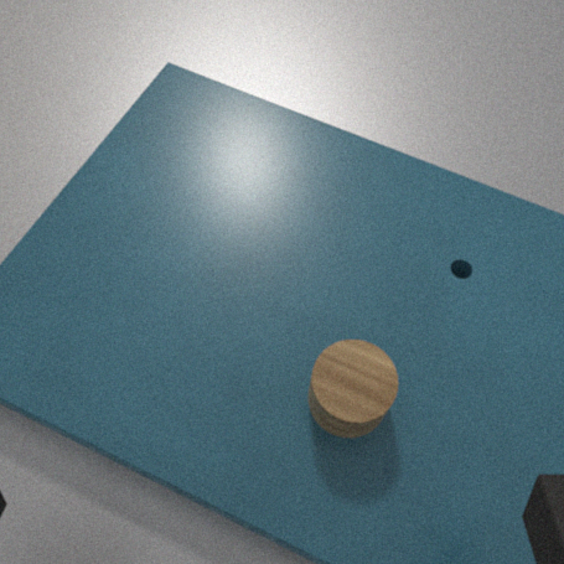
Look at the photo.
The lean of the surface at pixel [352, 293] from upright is 90°.
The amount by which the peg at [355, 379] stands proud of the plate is 0.5 inches.
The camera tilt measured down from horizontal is 62°.
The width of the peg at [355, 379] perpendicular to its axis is 0.8 inches.
